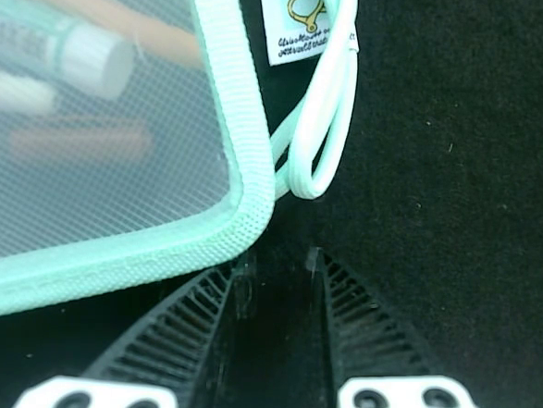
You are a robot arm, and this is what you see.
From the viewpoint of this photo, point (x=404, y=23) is 15.3 cm away.
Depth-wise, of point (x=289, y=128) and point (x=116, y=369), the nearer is point (x=116, y=369).
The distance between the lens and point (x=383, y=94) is 15.1 cm.
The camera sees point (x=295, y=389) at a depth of 14.7 cm.
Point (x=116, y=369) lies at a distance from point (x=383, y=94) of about 12.1 cm.
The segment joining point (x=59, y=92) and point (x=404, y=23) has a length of 12.3 cm.
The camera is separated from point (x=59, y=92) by 13.9 cm.
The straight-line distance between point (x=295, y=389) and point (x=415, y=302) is 5.1 cm.
